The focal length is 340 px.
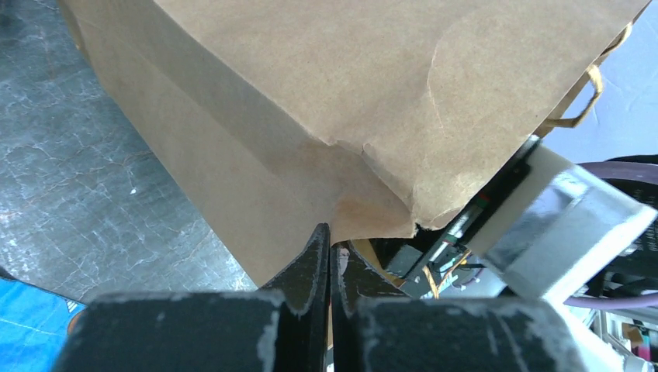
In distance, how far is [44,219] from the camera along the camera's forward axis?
26.5 cm

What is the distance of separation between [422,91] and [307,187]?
58mm

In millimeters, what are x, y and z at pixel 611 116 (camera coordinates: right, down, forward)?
(523, -133, 628)

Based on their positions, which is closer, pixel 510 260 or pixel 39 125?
pixel 510 260

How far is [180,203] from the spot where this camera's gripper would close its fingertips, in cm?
23.0

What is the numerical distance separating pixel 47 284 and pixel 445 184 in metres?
0.322

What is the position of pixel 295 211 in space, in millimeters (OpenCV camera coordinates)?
(-17, 11, 150)

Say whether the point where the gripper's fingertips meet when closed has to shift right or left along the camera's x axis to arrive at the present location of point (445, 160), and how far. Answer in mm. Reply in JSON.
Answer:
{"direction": "right", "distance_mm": 38}

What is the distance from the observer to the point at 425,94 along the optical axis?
12.5 centimetres

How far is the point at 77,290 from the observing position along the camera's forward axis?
10.98 inches

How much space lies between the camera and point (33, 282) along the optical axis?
0.860ft

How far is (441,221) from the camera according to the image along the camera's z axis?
10.3 cm

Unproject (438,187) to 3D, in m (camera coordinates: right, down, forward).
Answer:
(0.032, 0.000, 0.104)

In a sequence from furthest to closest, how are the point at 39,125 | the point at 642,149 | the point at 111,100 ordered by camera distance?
the point at 642,149 > the point at 111,100 > the point at 39,125

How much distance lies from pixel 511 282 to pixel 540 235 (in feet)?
0.062

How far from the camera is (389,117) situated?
4.70 inches

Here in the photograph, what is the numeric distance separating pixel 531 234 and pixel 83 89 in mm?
336

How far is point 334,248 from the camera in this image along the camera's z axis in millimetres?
113

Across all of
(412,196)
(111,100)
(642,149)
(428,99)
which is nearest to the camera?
(412,196)

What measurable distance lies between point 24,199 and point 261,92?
25.1 cm

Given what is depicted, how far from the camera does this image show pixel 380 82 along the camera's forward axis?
0.129 meters

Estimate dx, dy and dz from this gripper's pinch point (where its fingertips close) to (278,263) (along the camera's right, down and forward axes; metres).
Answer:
(-0.026, 0.021, 0.022)

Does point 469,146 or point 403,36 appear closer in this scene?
point 469,146

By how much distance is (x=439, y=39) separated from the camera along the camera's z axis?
138 millimetres

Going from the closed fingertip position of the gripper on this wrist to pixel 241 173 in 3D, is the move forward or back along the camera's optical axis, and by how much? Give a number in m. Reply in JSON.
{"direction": "forward", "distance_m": 0.021}

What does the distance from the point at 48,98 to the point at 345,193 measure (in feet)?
0.923
